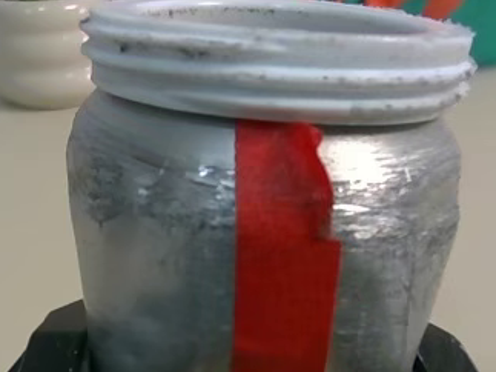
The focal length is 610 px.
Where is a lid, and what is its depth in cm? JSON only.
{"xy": [255, 57], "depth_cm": 5.6}
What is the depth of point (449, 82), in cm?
6.0
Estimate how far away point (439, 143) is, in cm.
6.3
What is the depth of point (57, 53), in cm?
41.4
